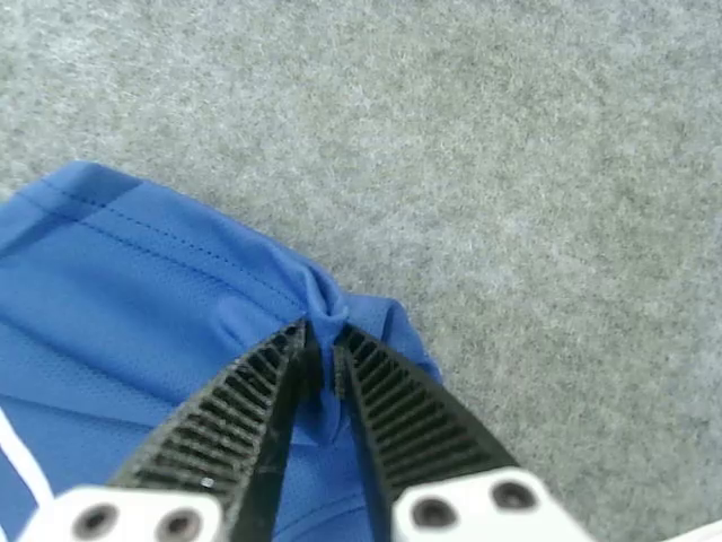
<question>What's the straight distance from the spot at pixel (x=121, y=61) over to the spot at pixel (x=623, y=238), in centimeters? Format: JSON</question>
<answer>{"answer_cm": 18}</answer>
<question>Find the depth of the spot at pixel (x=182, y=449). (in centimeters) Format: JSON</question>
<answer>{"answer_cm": 9}</answer>
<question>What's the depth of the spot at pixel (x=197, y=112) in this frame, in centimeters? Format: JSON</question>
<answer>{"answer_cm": 17}</answer>
